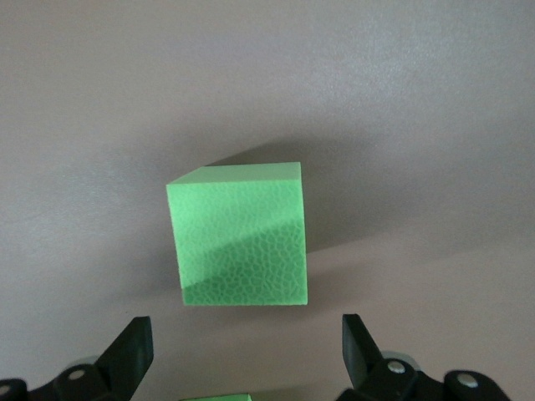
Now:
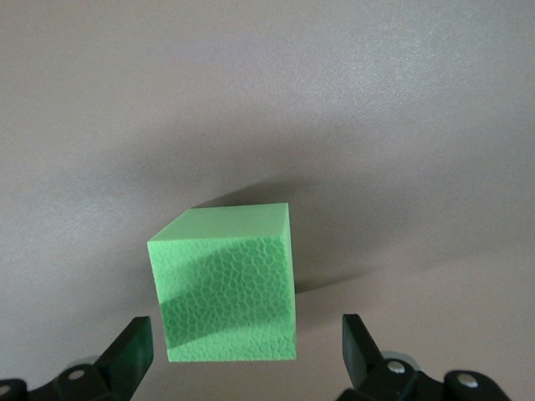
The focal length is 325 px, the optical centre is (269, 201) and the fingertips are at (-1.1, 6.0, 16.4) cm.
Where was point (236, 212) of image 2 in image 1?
[250, 168]
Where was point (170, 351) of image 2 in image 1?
[184, 295]
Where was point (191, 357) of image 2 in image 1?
[205, 301]
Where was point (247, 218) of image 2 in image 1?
[260, 170]
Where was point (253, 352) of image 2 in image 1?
[267, 297]
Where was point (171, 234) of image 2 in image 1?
[189, 180]
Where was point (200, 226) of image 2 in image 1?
[216, 176]
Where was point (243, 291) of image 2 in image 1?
[257, 236]
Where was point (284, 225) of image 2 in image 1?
[298, 174]
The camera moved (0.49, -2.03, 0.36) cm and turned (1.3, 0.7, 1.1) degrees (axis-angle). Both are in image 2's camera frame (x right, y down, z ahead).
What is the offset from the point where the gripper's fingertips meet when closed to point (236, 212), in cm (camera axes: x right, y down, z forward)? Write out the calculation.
Same point in image 1: (250, 168)
Lens distortion: small
Without the rotation = (250, 168) rotated by (-1.3, -0.7, -1.1) degrees = (245, 176)
Parallax in y = 176 - 212 = -36 px
Pixels from centre = 176 - 201 = -25 px
Depth = (focal length * move down - pixels from centre * move ahead) / parallax = (325 * (-2.03) - (-25) * 0.36) / (-36) = (-659.75 - (-9)) / (-36) = -650.75 / (-36) = 18.1 cm
Right of the camera = (x - centre x) * depth / focal length = (236 - 269) * 18.1 / 325 = -1.8 cm
Down from the camera = (y - centre y) * depth / focal length = (212 - 201) * 18.1 / 325 = 0.6 cm
Offset = (right, down, depth) - fingertips = (-1.8, 0.6, 18.1) - (-1.1, 6.0, 16.4) = (-0.7, -5.4, 1.7) cm
Between the fingers? no
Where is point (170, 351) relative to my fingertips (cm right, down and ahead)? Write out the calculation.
Same point in image 1: (184, 295)
Lens distortion: small
Without the rotation = (184, 295) rotated by (-1.3, -0.7, -1.1) degrees = (181, 305)
Parallax in y = 305 - 351 = -46 px
Pixels from centre = 305 - 201 = 104 px
Depth = (focal length * move down - pixels from centre * move ahead) / parallax = (325 * (-2.03) - 104 * 0.36) / (-46) = (-659.75 - 37.44) / (-46) = -697.19 / (-46) = 15.2 cm
Right of the camera = (x - centre x) * depth / focal length = (170 - 269) * 15.2 / 325 = -4.6 cm
Down from the camera = (y - centre y) * depth / focal length = (351 - 201) * 15.2 / 325 = 7.0 cm
Offset = (right, down, depth) - fingertips = (-4.6, 7.0, 15.2) - (-1.1, 6.0, 16.4) = (-3.5, 1.0, -1.2) cm
Between the fingers? maybe
